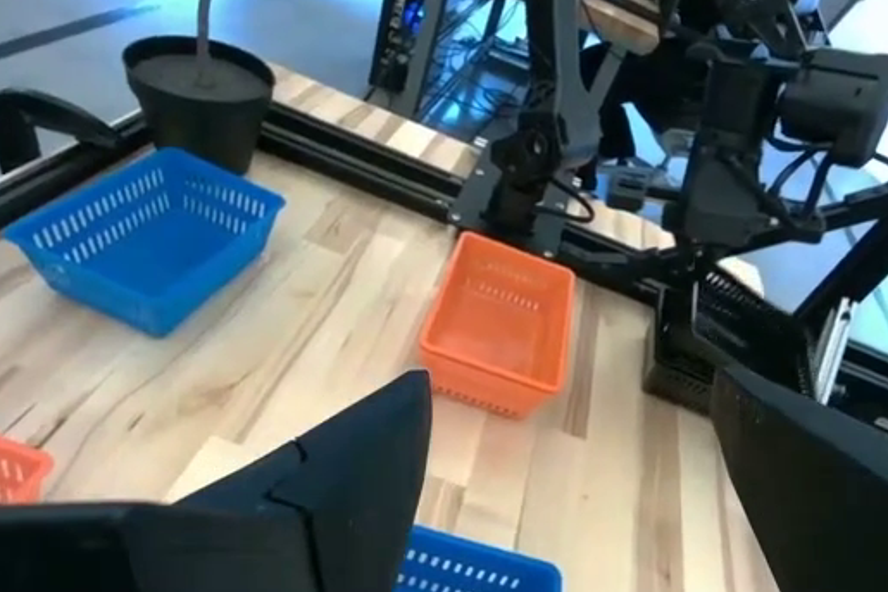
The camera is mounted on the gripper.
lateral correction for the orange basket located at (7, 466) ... left
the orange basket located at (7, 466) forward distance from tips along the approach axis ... 139mm
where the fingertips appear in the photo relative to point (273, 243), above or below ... below
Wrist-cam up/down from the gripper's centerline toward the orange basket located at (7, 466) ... down
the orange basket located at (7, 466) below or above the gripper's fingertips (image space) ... below
